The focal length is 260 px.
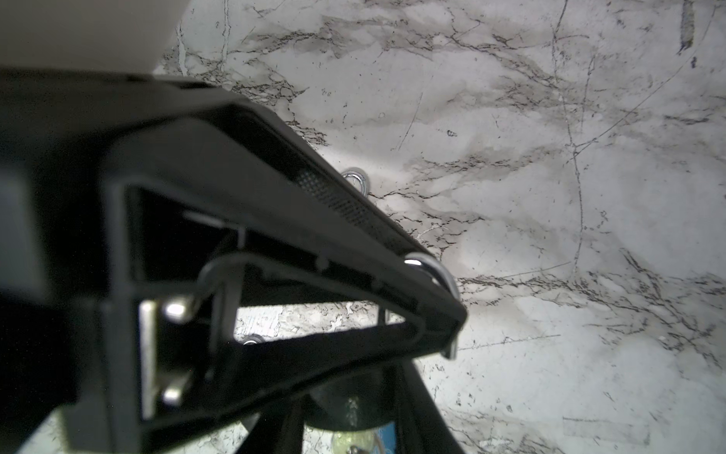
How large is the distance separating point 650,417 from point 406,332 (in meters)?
0.26

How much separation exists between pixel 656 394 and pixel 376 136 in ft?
0.93

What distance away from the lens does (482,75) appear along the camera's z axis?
230 mm

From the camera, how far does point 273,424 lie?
0.06 m

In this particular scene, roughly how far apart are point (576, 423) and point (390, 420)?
20.7 centimetres

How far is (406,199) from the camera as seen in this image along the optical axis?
228mm

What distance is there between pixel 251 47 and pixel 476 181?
9.91 inches

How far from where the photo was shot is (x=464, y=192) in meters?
0.22

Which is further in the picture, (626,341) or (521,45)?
(521,45)

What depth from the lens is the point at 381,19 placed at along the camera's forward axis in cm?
24.2

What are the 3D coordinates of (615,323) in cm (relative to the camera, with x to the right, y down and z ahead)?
(19.3, 6.9, 20.7)

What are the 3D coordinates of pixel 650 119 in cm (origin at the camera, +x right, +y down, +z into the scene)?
(23.3, -8.2, 21.5)

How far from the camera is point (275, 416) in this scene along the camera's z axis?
0.07 meters

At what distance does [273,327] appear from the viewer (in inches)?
9.09

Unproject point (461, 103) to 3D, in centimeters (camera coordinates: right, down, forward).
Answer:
(8.8, -10.3, 23.0)

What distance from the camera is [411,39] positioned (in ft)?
0.78

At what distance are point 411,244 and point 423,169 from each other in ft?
0.52

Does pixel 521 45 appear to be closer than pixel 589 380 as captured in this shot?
No

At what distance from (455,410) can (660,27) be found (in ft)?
1.12

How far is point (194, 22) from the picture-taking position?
10.29 inches

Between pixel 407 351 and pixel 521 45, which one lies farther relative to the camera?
pixel 521 45
